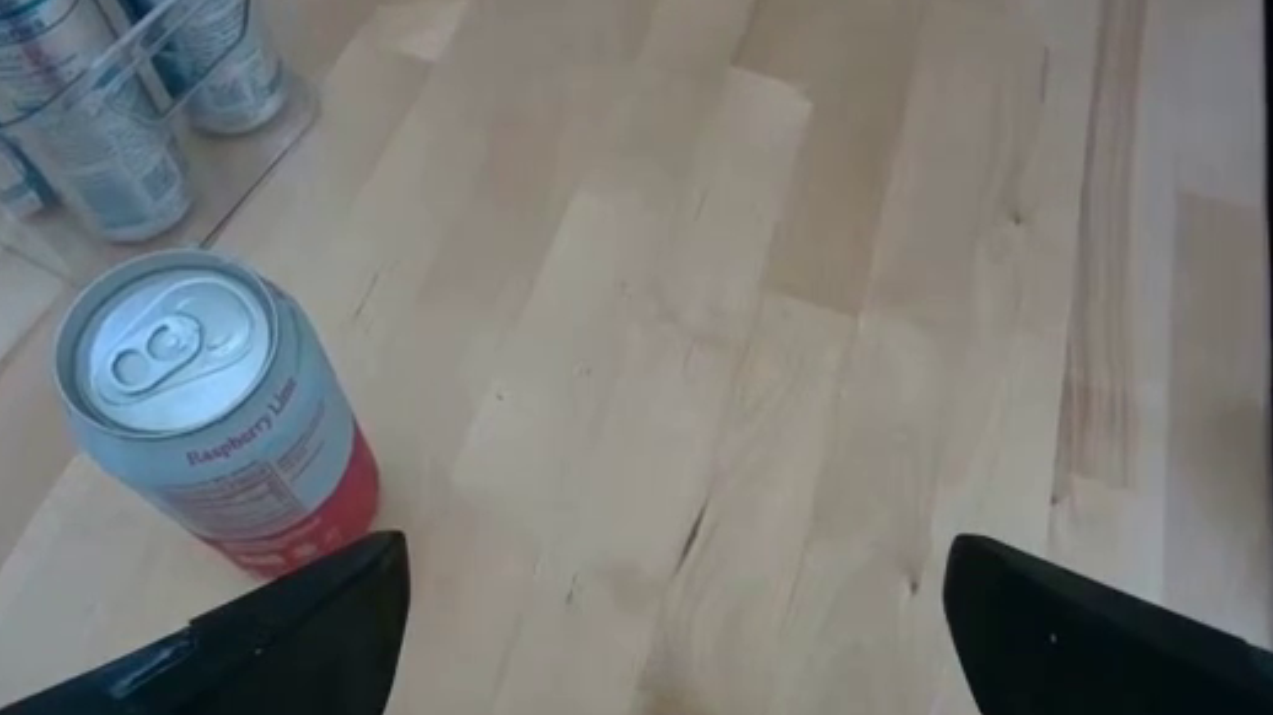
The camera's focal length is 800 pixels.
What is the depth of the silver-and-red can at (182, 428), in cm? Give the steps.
Real size ≈ 6.3 cm
Opposite edges: (100, 467), (328, 361)
Size in pixels = √((328 − 100)² + (467 − 361)²) = 251 px
Distance from the camera = focal length × real size ÷ size in pixels = 800 × 6.3 ÷ 251 = 20.1 cm
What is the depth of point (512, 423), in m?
0.33
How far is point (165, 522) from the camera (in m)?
0.30
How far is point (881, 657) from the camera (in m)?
0.30
